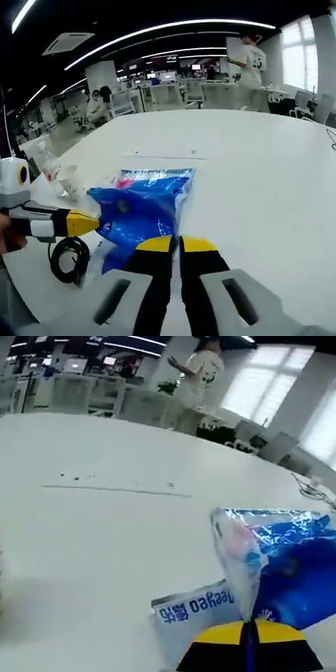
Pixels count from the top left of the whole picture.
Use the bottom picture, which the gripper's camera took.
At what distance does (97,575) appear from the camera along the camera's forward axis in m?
0.211

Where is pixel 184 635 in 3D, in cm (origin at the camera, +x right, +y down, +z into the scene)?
(0.7, 12.1, 16.6)

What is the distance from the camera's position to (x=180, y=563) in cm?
25.8

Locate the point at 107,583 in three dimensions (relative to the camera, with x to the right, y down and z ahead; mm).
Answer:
(-70, 79, 205)

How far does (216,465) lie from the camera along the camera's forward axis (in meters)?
0.674

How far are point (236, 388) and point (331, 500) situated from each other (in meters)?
3.729

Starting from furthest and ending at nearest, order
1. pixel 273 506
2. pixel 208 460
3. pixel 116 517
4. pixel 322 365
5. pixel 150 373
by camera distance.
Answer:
pixel 150 373
pixel 322 365
pixel 208 460
pixel 273 506
pixel 116 517

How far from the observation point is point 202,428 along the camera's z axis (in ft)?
8.098

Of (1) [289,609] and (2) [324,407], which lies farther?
(2) [324,407]

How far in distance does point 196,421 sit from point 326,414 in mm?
1787

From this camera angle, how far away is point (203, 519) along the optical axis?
1.195 ft

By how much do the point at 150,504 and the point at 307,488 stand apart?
968 millimetres

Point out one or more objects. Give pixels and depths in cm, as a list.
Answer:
- blue bag (295, 567): 12.3 cm
- counter (95, 538): 25.7 cm

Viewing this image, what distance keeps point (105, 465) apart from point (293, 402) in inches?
120.34

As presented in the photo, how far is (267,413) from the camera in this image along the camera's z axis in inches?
116.15

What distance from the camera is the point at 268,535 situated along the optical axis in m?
0.140

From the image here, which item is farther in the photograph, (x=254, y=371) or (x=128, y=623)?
(x=254, y=371)

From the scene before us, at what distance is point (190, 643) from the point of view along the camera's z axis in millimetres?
164
